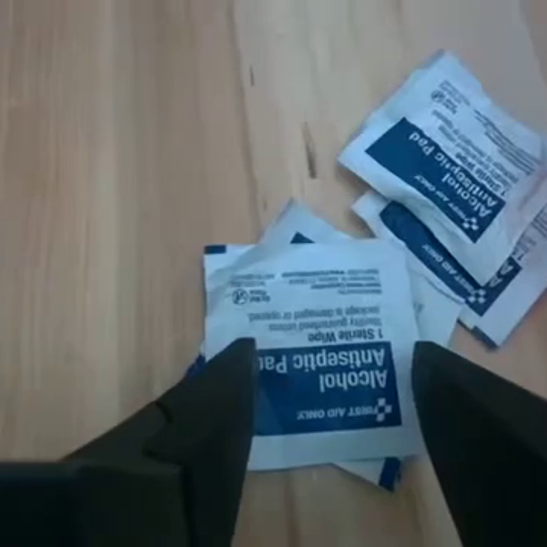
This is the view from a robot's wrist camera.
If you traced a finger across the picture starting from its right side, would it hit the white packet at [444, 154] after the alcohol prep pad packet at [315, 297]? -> no
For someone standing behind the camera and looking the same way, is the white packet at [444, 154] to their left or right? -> right
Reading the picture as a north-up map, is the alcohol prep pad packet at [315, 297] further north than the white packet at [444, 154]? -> no
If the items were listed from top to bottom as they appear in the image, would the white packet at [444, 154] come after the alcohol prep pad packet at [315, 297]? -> no
